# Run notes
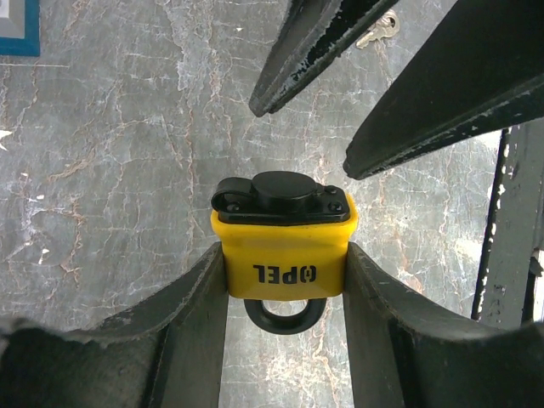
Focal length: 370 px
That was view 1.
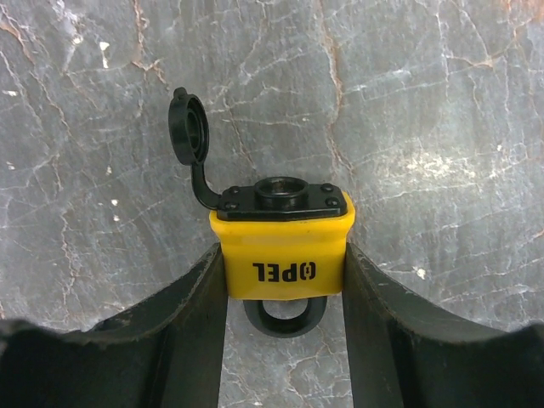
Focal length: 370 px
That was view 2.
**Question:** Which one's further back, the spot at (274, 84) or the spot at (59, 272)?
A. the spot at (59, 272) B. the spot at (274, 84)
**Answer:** A

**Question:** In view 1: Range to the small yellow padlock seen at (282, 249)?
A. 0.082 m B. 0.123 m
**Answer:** B

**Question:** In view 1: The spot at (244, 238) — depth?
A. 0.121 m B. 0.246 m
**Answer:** A

